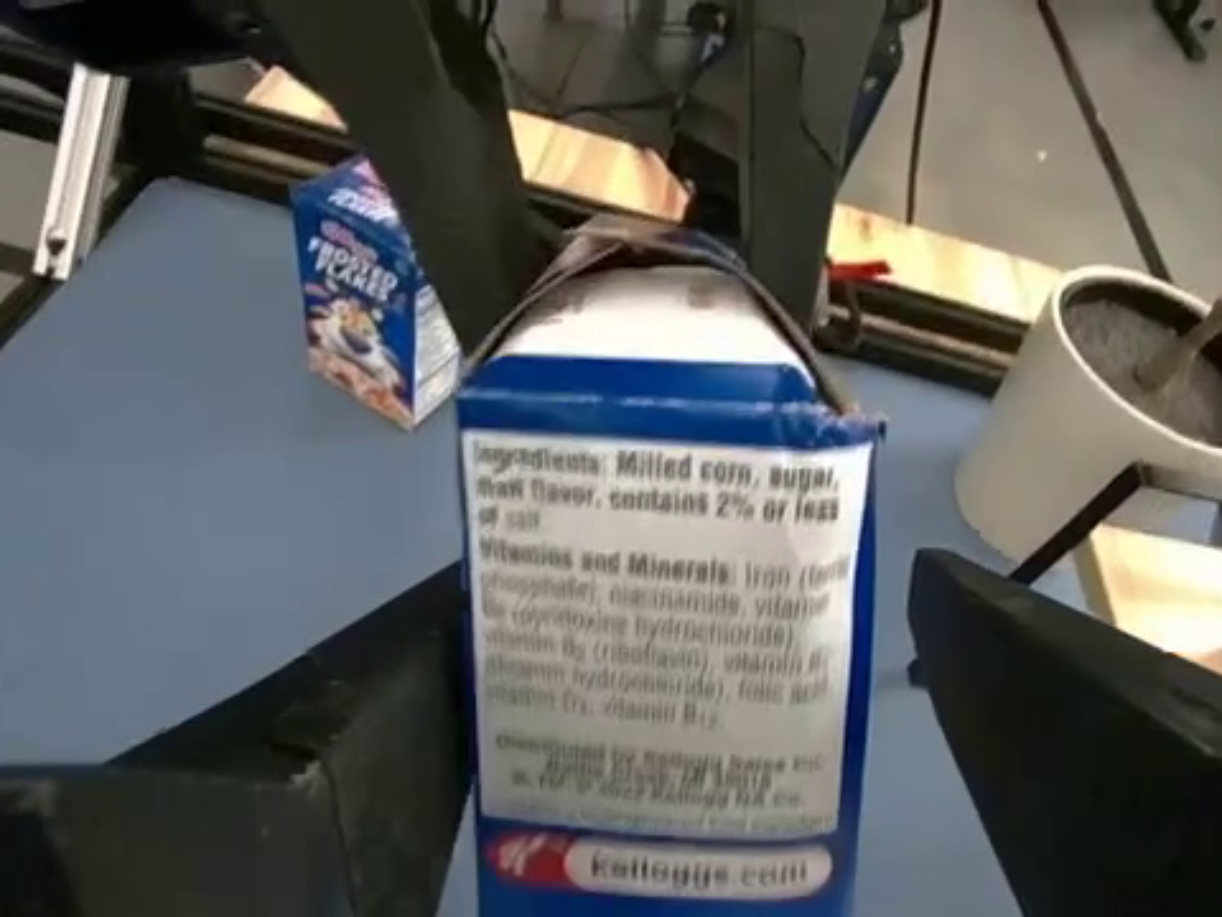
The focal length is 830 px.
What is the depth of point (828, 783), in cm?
7.9
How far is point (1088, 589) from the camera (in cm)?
31.2
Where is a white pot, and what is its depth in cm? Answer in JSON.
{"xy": [1065, 434], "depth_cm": 41.5}
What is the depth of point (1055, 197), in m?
2.576
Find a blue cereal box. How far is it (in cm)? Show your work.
Location: (385, 352)
Edge pixels: (305, 185), (416, 422)
Size in the image = √((416 − 305)² + (422 − 185)²) = 262 px
Actual size ≈ 12.8 cm
Depth = focal length × actual size / size in the image = 830 × 12.8 / 262 = 40.5 cm
